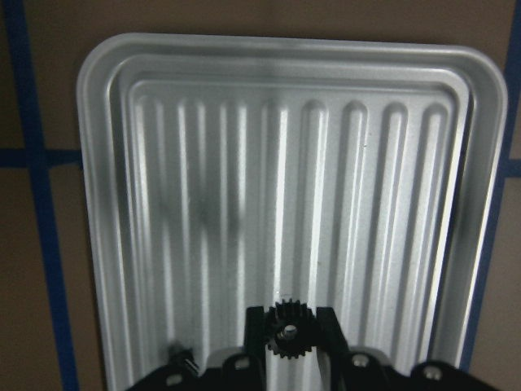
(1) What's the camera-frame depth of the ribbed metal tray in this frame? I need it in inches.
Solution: 7.7 inches.
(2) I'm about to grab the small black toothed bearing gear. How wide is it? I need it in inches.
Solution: 0.7 inches.
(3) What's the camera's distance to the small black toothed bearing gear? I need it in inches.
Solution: 5.5 inches.
